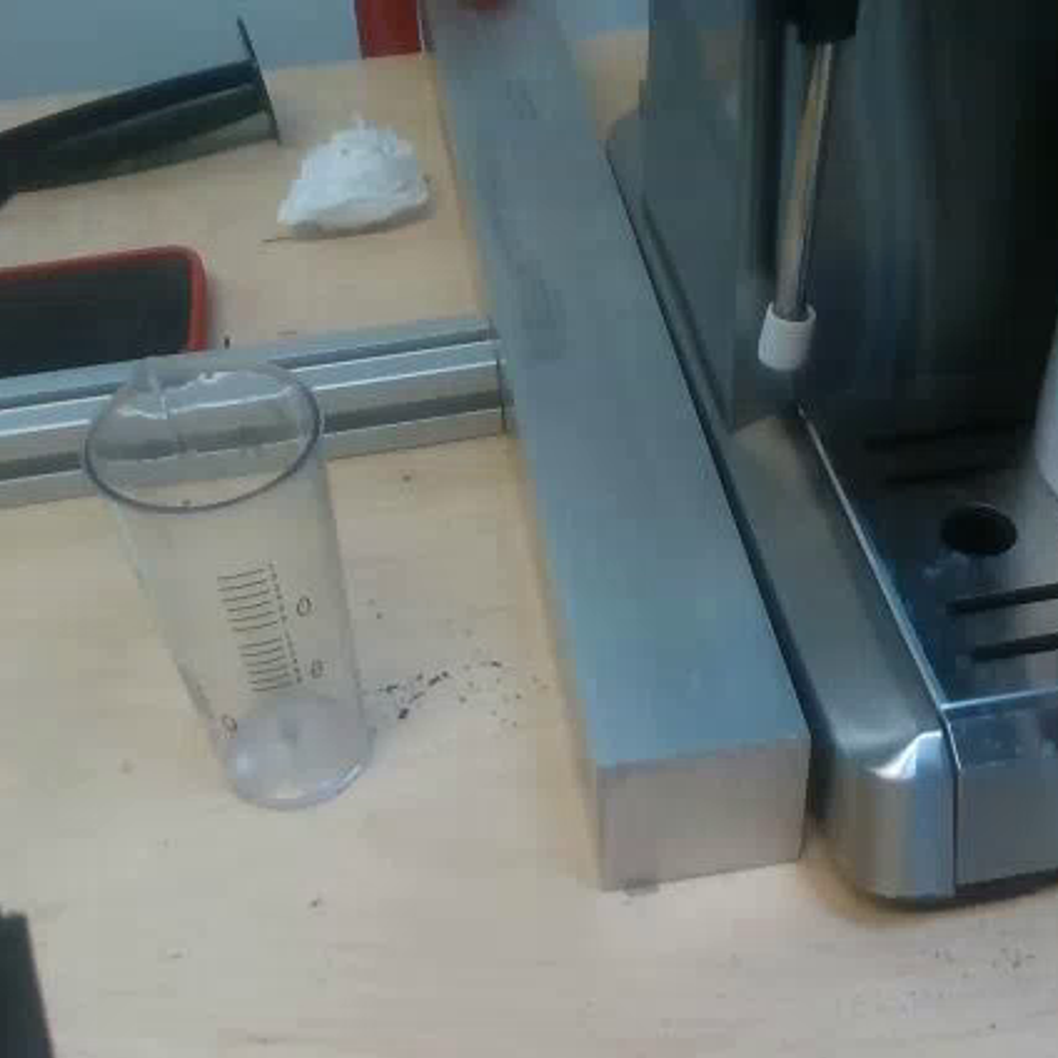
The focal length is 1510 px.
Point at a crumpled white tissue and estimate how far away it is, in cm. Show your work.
Position in the image: (355, 180)
Endpoints: (278, 211), (418, 157)
Apparent size = √((418 - 278)² + (211 - 157)²) = 150 px
Real size ≈ 5.7 cm
Distance = focal length · real size / apparent size = 1510 · 5.7 / 150 = 57.4 cm
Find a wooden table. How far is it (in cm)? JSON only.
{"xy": [410, 1001], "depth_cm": 35.7}
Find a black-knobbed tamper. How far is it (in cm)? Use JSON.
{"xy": [78, 140], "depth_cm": 60.6}
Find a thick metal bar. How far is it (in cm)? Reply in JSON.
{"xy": [610, 497], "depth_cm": 40.7}
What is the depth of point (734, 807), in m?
0.361
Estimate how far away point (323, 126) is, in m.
0.635
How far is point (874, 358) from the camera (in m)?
0.406
